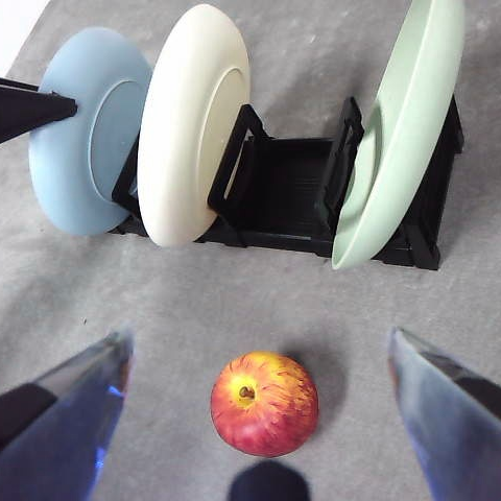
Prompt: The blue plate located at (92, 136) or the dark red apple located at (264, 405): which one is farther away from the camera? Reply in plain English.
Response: Of the two, the blue plate located at (92, 136) and the dark red apple located at (264, 405), the farther is the blue plate.

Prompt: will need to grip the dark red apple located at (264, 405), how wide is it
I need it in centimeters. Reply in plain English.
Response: The breadth of the dark red apple located at (264, 405) is about 7.7 cm.

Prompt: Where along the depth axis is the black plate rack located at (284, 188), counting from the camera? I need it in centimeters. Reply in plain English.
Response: In this image, the depth of the black plate rack located at (284, 188) is roughly 45.9 cm.

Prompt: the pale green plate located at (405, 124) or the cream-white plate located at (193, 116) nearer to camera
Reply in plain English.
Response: In the comparison between the pale green plate located at (405, 124) and the cream-white plate located at (193, 116), the closer to the camera is the pale green plate.

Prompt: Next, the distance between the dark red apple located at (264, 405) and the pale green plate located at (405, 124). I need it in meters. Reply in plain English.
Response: The 3D distance between the dark red apple located at (264, 405) and the pale green plate located at (405, 124) comes to 0.196 m.

